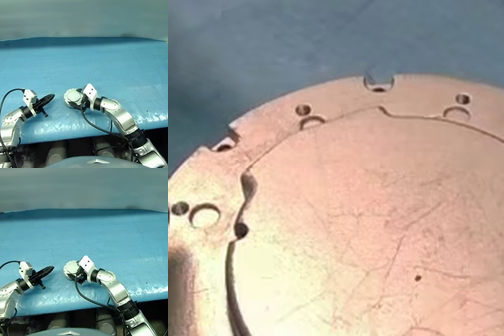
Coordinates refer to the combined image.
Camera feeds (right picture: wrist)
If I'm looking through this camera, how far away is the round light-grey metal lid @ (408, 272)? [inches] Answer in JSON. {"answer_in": 3.7}
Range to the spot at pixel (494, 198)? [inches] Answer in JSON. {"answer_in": 4.0}
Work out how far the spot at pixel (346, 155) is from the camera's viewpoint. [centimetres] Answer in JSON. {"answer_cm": 10.7}
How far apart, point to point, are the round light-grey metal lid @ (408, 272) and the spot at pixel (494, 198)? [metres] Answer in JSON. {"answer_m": 0.019}
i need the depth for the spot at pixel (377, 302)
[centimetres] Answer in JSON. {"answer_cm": 9.0}
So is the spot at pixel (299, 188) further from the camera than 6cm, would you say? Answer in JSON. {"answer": true}
